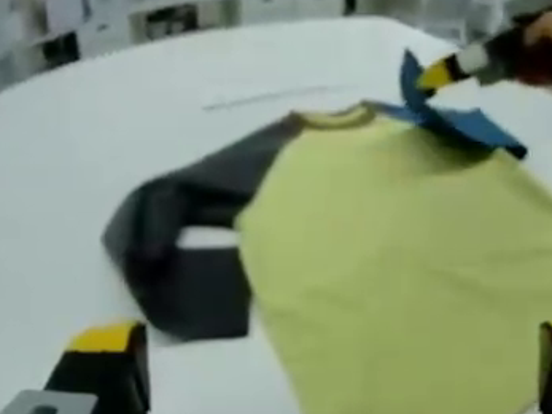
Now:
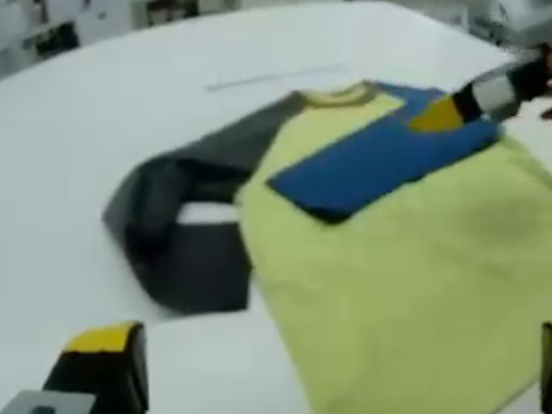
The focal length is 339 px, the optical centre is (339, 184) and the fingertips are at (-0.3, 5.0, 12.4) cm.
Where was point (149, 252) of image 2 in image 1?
[149, 277]
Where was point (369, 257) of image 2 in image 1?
[370, 282]
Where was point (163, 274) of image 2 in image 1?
[163, 300]
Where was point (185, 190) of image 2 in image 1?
[184, 213]
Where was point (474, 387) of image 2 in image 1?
[473, 411]
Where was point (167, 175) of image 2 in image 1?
[167, 198]
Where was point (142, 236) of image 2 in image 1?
[142, 260]
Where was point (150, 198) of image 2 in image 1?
[149, 221]
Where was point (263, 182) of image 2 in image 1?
[262, 206]
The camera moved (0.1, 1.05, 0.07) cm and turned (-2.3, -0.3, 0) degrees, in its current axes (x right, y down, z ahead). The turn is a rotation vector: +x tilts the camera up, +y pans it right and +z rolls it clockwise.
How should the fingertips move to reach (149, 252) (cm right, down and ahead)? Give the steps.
Match in image 1: (149, 277)
Lens distortion: too large to triangulate
Depth by eye ≈ 23.6 cm
Right of the camera ≈ -15.2 cm
Down from the camera ≈ 5.5 cm
From the fingertips = (right, down, depth) − fingertips = (-15.2, 5.5, 23.6) − (-0.3, 5.0, 12.4) = (-14.9, 0.5, 11.2) cm
Between the fingers? no
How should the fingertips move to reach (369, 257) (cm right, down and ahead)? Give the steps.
Match in image 1: (370, 282)
Lens distortion: too large to triangulate
Depth by eye ≈ 26.3 cm
Right of the camera = (x − centre x) × depth / focal length = (369 − 339) × 26.3 / 339 = 2.3 cm
Down from the camera = (y − centre y) × depth / focal length = (257 − 184) × 26.3 / 339 = 5.7 cm
From the fingertips = (right, down, depth) − fingertips = (2.3, 5.7, 26.3) − (-0.3, 5.0, 12.4) = (2.6, 0.7, 13.9) cm
Between the fingers? no
